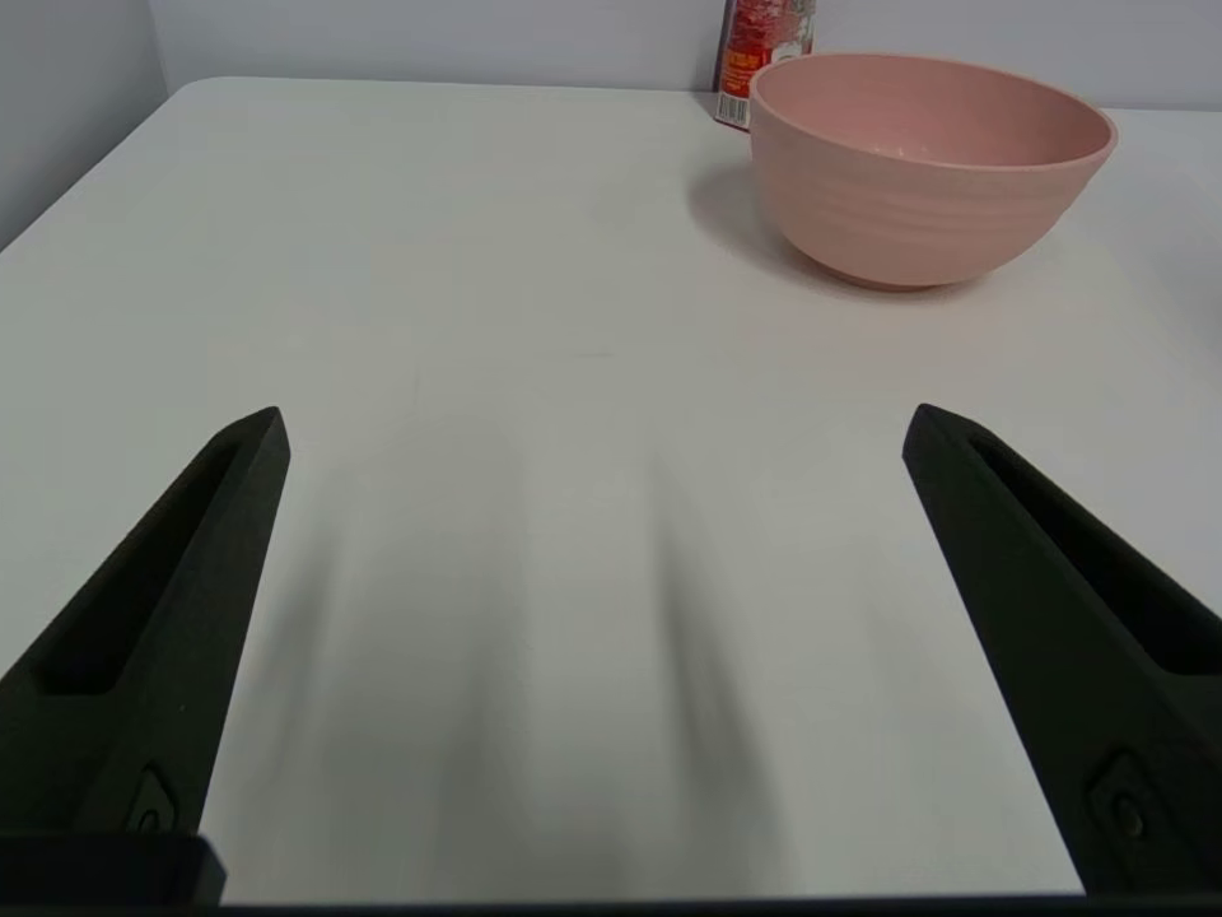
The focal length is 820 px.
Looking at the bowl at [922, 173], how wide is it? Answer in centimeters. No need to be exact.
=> 13 centimeters.
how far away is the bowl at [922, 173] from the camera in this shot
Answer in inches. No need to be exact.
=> 12 inches.
